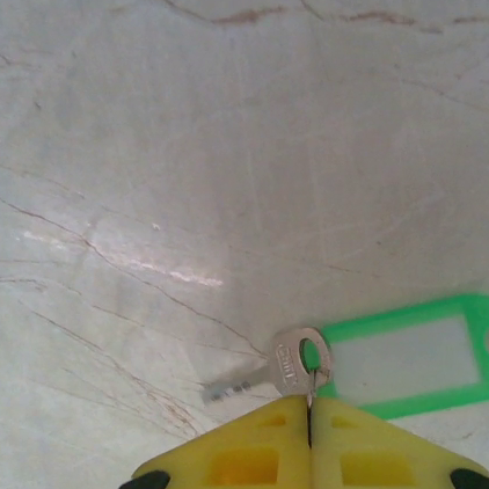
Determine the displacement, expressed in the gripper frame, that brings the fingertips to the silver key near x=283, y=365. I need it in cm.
left: 0.6 cm, up: 0.2 cm, forward: 1.6 cm
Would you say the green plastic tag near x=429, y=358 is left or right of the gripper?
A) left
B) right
B
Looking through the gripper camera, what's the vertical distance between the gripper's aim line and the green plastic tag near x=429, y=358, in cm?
up: 0.5 cm
